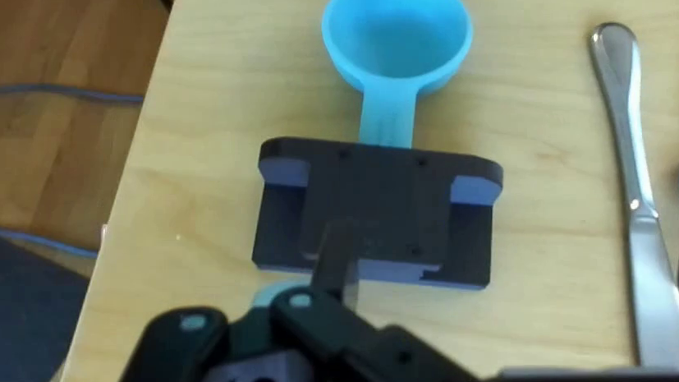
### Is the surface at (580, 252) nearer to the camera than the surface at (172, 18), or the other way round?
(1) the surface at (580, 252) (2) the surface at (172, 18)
1

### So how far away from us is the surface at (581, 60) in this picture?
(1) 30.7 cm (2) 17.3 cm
1

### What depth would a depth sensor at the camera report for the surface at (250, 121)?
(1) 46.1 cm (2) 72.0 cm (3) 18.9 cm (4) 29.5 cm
4

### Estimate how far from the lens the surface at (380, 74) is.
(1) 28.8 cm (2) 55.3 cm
1

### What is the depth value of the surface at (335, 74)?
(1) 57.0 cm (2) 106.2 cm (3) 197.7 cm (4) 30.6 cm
4

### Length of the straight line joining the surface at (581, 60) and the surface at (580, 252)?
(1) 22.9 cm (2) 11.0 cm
2

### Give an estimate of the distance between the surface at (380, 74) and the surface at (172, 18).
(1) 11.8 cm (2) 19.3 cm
1

